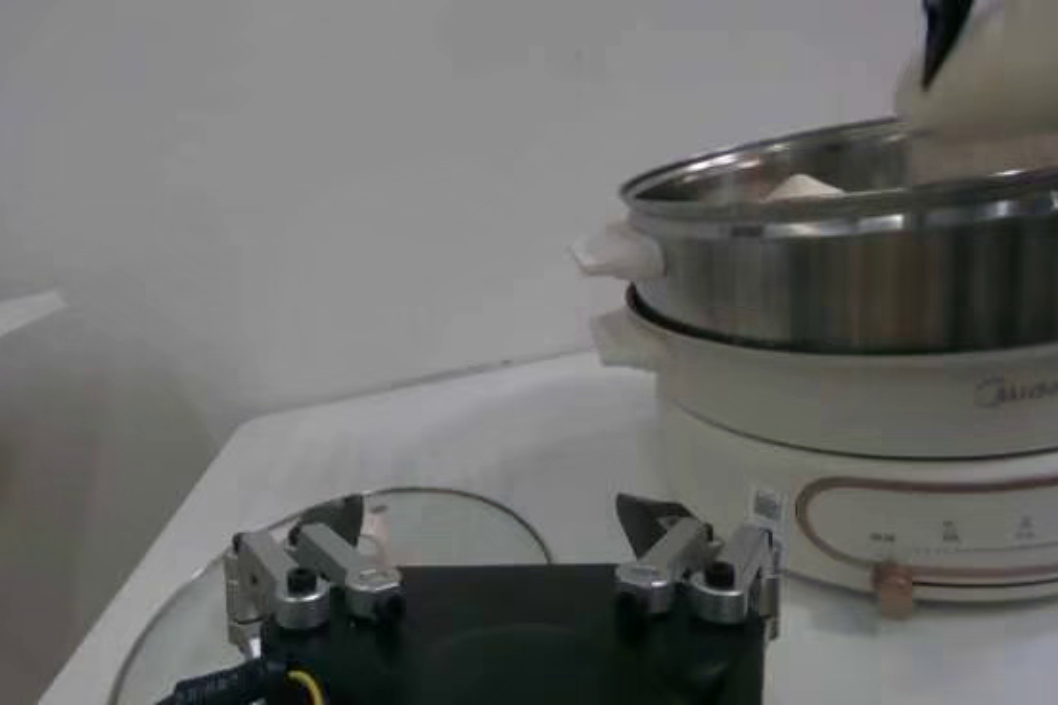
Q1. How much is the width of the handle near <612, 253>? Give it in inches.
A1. 2.1 inches

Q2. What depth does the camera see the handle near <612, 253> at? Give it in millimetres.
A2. 365 millimetres

